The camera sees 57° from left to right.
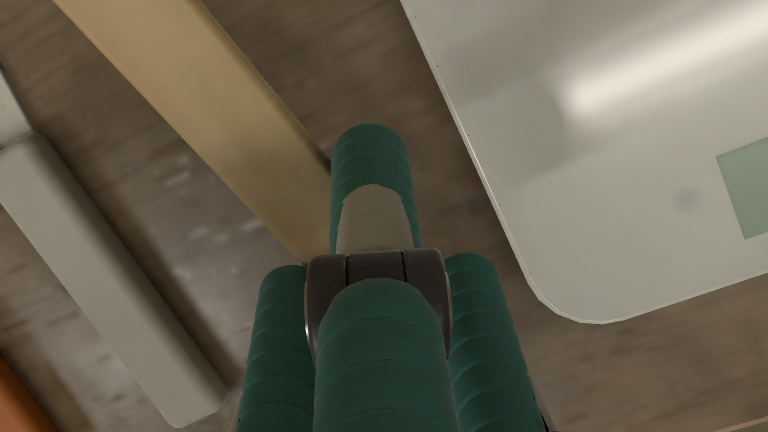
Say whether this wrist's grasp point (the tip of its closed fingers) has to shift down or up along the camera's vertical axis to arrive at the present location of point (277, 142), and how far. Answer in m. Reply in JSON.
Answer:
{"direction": "up", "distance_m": 0.025}

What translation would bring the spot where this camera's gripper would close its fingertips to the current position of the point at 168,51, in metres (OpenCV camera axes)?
(-0.033, -0.038, -0.019)

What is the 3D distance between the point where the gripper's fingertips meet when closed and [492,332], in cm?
2.3

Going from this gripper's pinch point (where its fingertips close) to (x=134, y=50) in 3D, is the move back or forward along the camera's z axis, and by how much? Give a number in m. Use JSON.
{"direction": "back", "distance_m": 0.019}

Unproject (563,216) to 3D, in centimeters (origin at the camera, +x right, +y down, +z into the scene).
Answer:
(4.7, 0.0, 18.6)

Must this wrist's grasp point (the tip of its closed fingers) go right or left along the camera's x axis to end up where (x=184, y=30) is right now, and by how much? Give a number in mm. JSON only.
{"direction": "left", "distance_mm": 30}

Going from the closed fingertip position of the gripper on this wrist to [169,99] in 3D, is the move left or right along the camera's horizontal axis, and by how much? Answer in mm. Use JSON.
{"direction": "left", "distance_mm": 35}

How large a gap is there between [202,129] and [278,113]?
1.3cm

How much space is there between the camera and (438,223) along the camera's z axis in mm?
210

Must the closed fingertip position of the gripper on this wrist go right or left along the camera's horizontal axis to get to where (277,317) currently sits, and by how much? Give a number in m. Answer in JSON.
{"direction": "left", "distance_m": 0.019}

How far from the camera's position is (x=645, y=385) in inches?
8.66

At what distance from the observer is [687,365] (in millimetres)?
216

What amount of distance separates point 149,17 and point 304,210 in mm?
43

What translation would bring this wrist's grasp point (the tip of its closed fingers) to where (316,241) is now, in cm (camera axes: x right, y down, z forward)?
(-1.2, -0.7, 0.4)

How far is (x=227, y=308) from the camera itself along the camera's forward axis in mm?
231

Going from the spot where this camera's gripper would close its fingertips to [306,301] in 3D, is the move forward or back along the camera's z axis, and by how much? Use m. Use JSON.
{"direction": "back", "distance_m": 0.052}

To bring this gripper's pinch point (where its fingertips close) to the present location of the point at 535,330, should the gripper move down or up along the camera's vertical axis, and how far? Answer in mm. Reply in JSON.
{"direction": "down", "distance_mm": 23}

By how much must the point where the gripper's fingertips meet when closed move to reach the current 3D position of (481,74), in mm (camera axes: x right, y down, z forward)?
(25, -47, 44)

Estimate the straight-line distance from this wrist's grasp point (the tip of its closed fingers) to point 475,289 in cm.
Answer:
1.9
